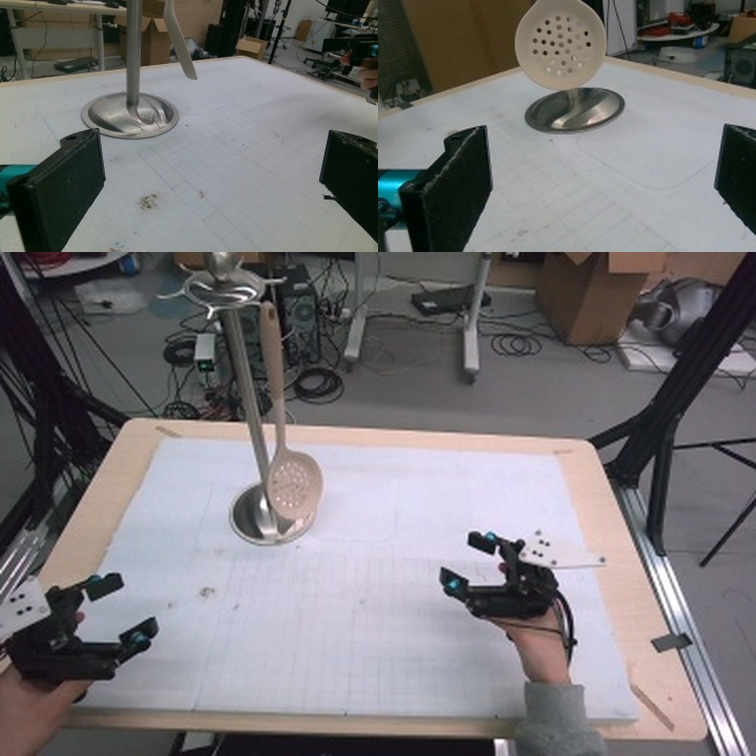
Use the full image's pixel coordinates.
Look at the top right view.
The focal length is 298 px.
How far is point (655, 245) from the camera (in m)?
0.21
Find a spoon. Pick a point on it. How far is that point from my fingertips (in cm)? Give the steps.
Where the fingertips would meet: pixel (595, 153), depth ~ 11.2 cm
Spoon: pixel (560, 38), depth ~ 34.0 cm
Forward = object depth - fingertip depth = 34.0 - 11.2 = 22.8 cm
Right of the fingertips ~ -2.2 cm
Down from the fingertips ~ -11.4 cm
Straight-line distance = sqrt(forward**2 + right**2 + down**2) = sqrt(22.8**2 + (-2.2)**2 + (-11.4)**2) = 25.6 cm
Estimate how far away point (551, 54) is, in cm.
34.2
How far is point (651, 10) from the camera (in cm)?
303.0
